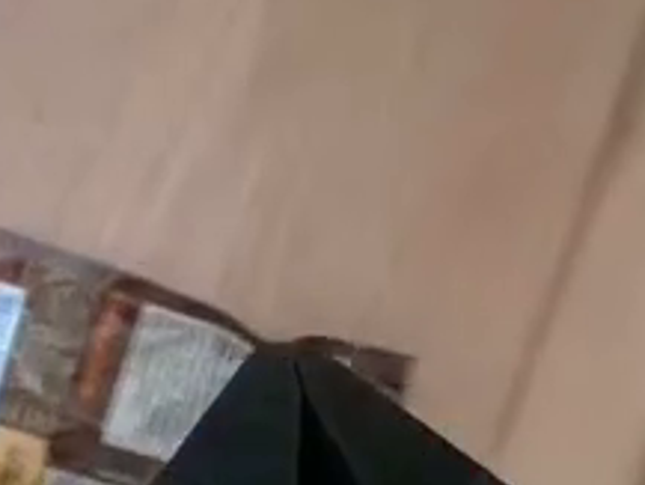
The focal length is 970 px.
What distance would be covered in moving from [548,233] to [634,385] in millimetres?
53

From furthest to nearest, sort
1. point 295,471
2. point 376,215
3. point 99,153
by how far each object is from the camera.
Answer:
point 376,215
point 99,153
point 295,471

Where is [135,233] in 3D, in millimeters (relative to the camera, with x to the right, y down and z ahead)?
(-54, -3, 272)

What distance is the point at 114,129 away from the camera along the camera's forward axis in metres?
0.274

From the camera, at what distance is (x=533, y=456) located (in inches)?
11.70

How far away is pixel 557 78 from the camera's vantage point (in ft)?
1.051

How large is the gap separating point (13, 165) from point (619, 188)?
0.189 metres

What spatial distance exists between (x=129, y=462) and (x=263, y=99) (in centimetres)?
11.4

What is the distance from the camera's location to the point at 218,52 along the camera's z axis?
288 mm

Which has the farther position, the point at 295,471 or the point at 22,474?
the point at 22,474

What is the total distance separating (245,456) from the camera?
0.077 meters

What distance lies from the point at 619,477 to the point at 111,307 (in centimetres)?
16.3

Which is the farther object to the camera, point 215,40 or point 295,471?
point 215,40

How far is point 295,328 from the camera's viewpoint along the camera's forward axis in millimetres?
281

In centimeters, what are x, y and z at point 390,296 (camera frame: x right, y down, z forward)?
(1.9, 1.6, 29.2)

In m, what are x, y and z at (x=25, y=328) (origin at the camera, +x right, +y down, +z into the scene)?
(-0.078, 0.023, 0.245)

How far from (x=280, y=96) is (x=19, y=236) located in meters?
0.089

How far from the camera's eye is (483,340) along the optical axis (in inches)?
11.75

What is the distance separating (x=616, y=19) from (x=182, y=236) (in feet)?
0.535

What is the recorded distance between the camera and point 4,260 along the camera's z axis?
0.250 m

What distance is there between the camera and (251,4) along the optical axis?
0.962 feet

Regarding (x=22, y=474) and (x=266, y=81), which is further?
(x=266, y=81)

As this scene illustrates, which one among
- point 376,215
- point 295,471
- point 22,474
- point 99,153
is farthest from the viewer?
point 376,215
